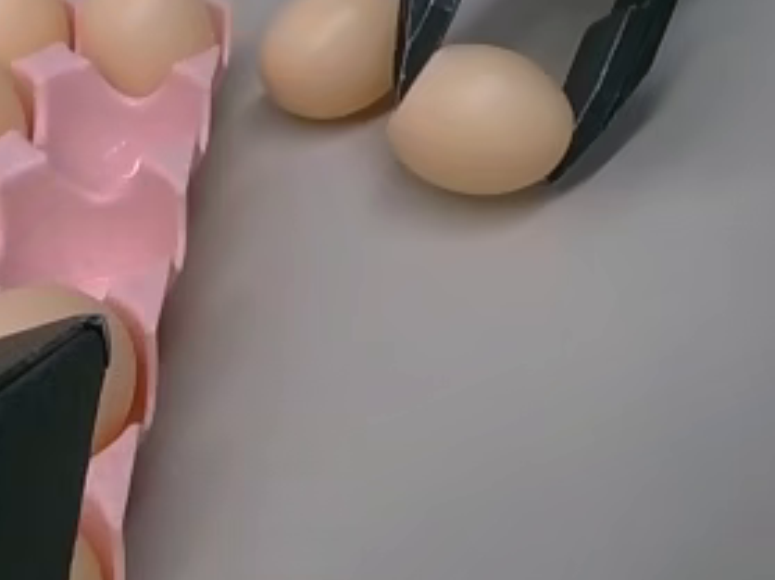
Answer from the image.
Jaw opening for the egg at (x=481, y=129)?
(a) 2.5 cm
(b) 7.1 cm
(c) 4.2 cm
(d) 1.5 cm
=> c
